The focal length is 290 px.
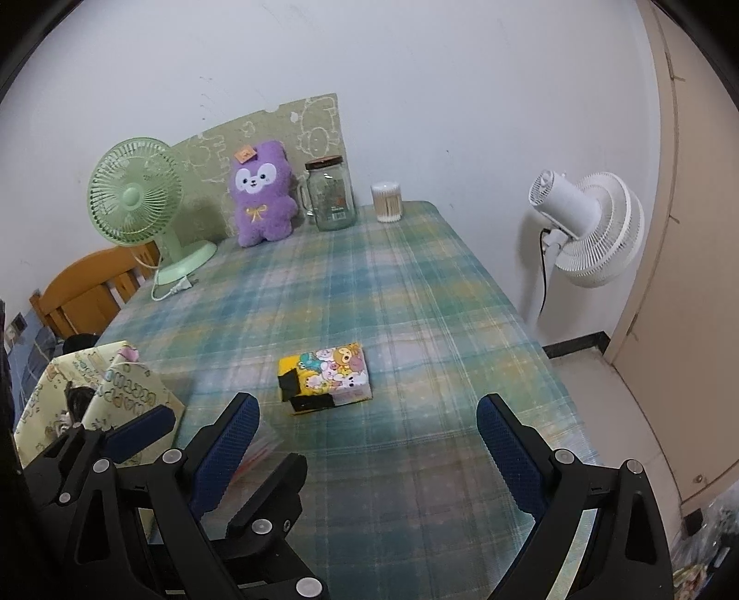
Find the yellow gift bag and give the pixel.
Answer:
[95, 383]

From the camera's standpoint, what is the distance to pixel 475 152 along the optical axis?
21.45 inches

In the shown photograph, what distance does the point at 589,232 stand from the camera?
45.1cm

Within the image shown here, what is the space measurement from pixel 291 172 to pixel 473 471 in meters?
0.591

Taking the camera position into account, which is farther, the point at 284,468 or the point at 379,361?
the point at 379,361

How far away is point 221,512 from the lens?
0.516ft

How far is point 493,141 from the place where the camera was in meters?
0.524

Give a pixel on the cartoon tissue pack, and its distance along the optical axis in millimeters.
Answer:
[326, 376], 225 millimeters

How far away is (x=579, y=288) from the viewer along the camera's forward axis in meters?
0.815

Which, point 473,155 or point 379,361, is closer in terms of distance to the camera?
point 379,361

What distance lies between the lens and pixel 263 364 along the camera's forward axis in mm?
278

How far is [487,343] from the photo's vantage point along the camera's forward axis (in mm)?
253

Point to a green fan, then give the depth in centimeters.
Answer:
(134, 203), 35.3 centimeters

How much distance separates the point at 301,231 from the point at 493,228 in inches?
18.91

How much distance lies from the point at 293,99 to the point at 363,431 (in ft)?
2.032

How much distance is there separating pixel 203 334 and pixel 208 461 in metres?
0.318

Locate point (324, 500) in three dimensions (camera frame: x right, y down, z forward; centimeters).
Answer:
(-3.0, 12.5, 16.6)

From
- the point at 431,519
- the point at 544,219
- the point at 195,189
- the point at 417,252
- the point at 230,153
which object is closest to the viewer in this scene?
the point at 431,519

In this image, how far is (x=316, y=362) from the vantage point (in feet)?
0.771

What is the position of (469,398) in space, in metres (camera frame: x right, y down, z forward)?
(0.083, 0.064, 0.212)
